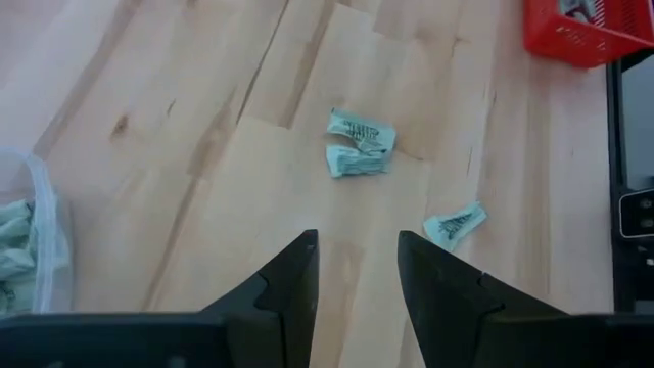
Operator: For the green packet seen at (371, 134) to end up at the red bin seen at (591, 44), does it shift right or left?
Robot: right
Operator: Which direction in the image, down or up, should the red bin seen at (591, 44) be moved toward the green packet?
Robot: down
